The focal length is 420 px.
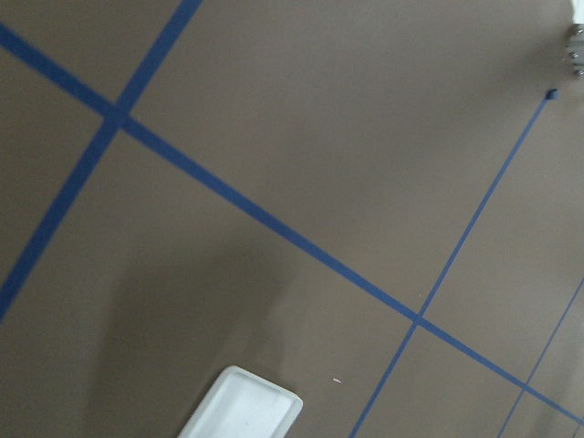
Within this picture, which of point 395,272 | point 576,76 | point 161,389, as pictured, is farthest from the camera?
point 576,76

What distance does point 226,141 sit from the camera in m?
0.317

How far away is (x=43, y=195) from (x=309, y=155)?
0.656 feet

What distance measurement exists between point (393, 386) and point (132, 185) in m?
0.404

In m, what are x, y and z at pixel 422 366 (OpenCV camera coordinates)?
(0.168, 0.187, 0.549)

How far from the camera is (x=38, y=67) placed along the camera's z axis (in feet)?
0.790

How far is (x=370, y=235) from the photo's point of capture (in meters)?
0.430

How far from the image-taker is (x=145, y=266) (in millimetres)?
309

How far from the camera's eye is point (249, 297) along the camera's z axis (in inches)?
14.50

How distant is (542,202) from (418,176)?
10.83 inches

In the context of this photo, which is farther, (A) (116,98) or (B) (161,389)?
(B) (161,389)

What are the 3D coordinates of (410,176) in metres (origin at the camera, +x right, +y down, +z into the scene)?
(0.121, -0.046, 0.437)

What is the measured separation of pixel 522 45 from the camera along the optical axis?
0.475 m

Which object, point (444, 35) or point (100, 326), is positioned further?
point (444, 35)

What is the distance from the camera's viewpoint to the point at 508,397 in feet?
2.383

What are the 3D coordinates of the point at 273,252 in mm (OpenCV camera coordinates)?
(-17, 27, 369)

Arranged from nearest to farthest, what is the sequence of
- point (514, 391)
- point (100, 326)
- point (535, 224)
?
point (100, 326), point (535, 224), point (514, 391)

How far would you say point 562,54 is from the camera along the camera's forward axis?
522 millimetres

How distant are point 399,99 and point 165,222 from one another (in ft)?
0.791

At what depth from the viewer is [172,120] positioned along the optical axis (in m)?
0.290

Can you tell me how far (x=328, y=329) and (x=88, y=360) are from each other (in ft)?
0.740

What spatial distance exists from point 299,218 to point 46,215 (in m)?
0.194

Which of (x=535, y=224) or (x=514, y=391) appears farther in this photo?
(x=514, y=391)
